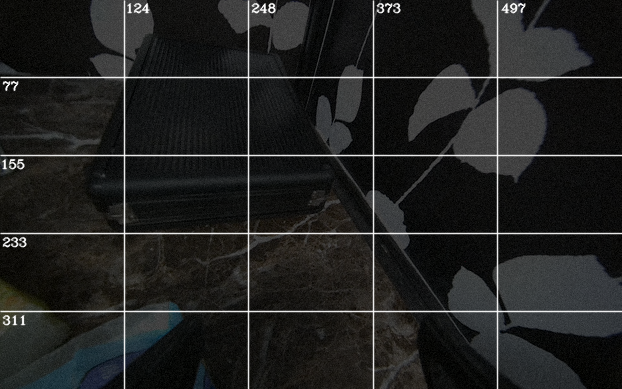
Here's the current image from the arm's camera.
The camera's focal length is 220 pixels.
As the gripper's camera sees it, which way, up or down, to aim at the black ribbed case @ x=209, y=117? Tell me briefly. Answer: Up.
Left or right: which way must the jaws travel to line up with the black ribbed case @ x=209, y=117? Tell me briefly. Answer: Hmm, left.
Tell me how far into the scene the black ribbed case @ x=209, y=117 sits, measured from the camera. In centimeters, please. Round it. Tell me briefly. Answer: Maybe 23cm.
